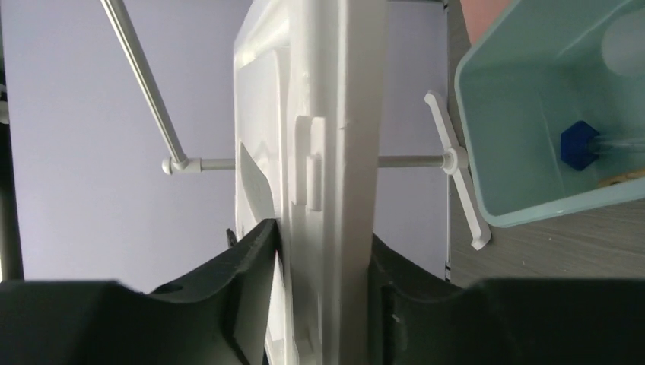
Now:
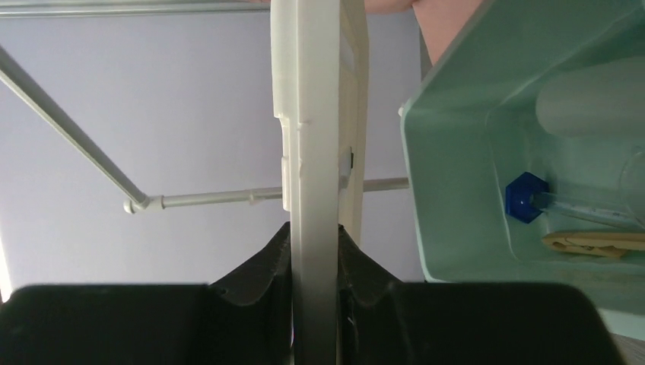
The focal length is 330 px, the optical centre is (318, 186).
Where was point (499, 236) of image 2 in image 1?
[552, 182]
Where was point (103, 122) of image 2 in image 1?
[135, 93]
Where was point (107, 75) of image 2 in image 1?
[144, 47]
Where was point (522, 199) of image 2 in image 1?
[577, 145]
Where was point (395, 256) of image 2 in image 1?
[417, 242]
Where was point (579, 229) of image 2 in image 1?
[636, 168]
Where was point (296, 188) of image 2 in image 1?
moved
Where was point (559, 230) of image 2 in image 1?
[612, 175]
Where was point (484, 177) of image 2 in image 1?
[535, 129]
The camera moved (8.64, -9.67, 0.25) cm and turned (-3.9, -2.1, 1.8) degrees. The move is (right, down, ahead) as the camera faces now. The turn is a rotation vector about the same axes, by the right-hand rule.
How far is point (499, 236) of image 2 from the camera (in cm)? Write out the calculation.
Same point in image 1: (552, 182)
Lens distortion: small
With the camera's turn undone = (552, 182) rotated by (3.9, 2.1, -1.8) degrees = (571, 151)
Shift in y = 151 - 236 = -85 px
Pixels from centre = 151 - 186 = -35 px
Depth = (focal length * move down - pixels from centre * move ahead) / shift = (330 * (-9.67) - (-35) * 0.25) / (-85) = (-3191.1 - (-8.75)) / (-85) = -3182.35 / (-85) = 37.4 cm
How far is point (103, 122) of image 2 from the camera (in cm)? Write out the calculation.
Same point in image 1: (135, 93)
Lens distortion: small
With the camera's turn undone = (135, 93) rotated by (3.9, 2.1, -1.8) degrees = (144, 76)
Shift in y = 76 - 122 = -46 px
Pixels from centre = 76 - 186 = -110 px
Depth = (focal length * move down - pixels from centre * move ahead) / shift = (330 * (-9.67) - (-110) * 0.25) / (-46) = (-3191.1 - (-27.5)) / (-46) = -3163.6 / (-46) = 68.8 cm
